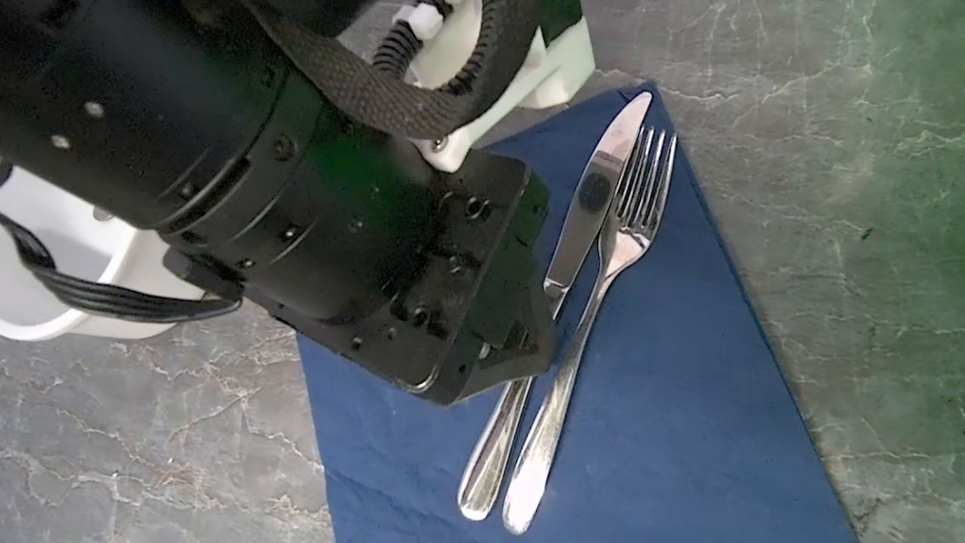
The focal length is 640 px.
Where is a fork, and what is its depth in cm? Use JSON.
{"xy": [628, 228], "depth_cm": 27.9}
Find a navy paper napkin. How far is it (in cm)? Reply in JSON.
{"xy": [692, 521], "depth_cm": 24.0}
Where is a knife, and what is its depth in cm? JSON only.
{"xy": [483, 477], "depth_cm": 26.7}
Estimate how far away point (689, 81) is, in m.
0.293
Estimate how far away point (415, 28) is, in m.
0.181
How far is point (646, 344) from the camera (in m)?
0.263
